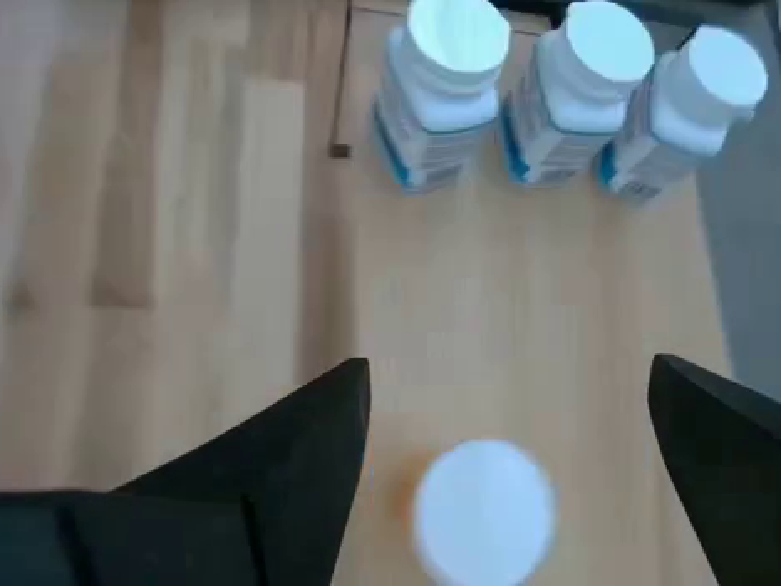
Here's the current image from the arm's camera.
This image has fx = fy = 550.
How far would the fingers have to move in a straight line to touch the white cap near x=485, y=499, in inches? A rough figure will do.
3 inches.
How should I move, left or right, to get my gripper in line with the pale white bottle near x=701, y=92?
Right.
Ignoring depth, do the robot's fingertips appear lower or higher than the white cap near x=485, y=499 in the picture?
Higher.
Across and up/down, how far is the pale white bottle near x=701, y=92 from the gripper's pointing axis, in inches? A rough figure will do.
Right 4 inches; up 2 inches.
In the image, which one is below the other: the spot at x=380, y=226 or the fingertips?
The fingertips.
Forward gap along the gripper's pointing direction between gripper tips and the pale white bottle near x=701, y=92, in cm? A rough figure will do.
15 centimeters.
